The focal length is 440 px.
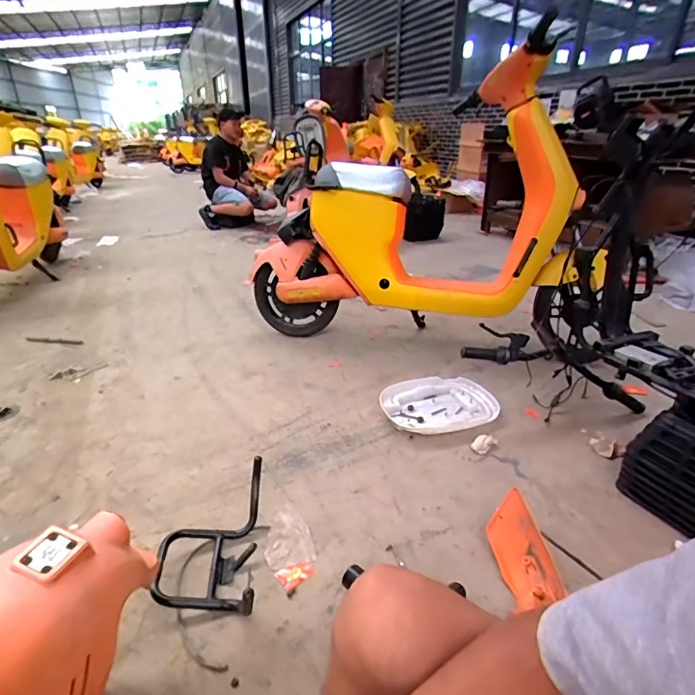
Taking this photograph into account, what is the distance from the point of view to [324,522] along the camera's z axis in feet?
3.316

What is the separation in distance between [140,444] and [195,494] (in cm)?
29.6

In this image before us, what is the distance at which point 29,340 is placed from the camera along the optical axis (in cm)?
191.2

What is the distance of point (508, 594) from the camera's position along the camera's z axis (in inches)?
33.19

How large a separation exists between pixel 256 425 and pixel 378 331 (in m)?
0.743

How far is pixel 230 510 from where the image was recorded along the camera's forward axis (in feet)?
3.389

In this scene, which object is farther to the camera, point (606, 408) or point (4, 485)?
point (606, 408)

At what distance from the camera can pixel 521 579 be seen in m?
0.862

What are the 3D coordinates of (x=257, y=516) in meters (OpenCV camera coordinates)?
(-0.204, 0.381, 1.003)

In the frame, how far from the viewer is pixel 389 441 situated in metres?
1.260

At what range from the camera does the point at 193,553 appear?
0.933m

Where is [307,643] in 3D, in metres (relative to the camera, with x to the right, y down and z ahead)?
(-0.069, 0.516, 0.775)

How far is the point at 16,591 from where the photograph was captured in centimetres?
46.5

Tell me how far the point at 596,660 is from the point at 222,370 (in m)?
1.489

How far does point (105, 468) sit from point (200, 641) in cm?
58.8

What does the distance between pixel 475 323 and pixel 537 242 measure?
0.448 metres

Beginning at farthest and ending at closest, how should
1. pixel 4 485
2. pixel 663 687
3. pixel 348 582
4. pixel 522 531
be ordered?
pixel 4 485
pixel 522 531
pixel 348 582
pixel 663 687

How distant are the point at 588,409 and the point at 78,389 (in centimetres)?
170.1

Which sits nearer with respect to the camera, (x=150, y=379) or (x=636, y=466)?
(x=636, y=466)

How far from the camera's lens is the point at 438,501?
106.3 cm

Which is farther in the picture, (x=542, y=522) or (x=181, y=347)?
(x=181, y=347)

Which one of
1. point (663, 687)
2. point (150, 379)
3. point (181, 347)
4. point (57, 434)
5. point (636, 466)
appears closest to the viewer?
point (663, 687)

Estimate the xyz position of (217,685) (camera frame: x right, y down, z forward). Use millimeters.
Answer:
(-209, 546, 717)
